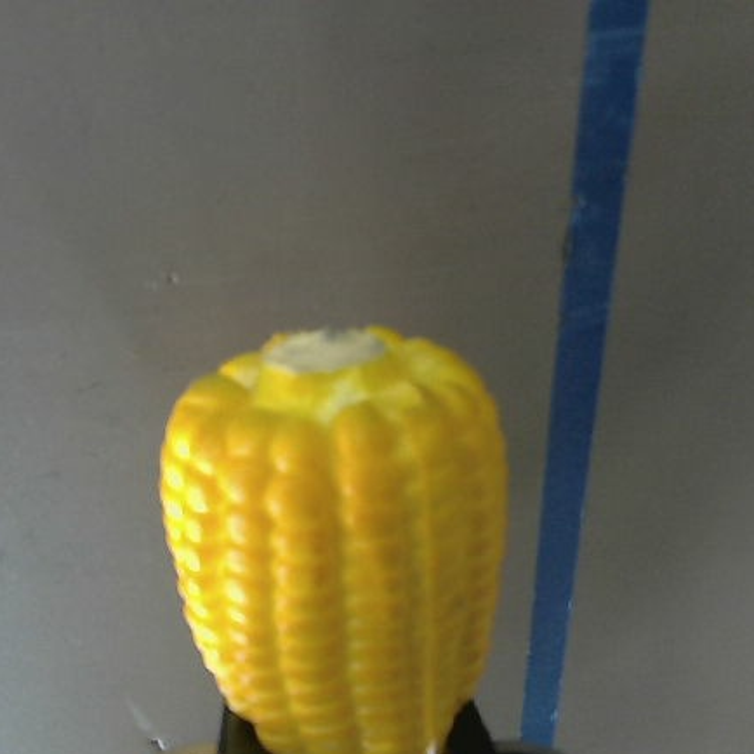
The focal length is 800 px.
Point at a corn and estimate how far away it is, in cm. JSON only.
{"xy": [332, 464], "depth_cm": 10.0}
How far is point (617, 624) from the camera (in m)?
0.20
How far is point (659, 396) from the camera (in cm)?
16.9
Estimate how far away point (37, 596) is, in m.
0.18
